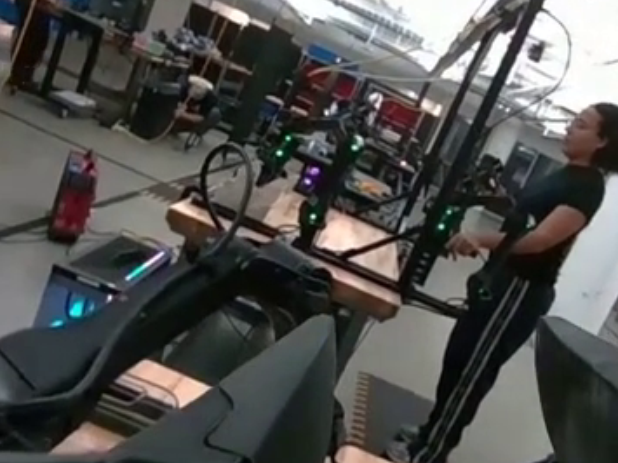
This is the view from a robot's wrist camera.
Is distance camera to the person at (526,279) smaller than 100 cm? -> No
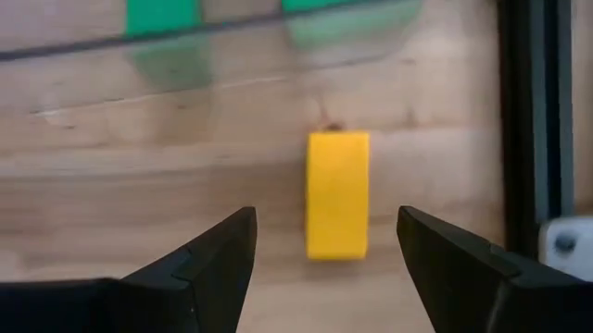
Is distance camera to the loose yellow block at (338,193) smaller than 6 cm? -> No
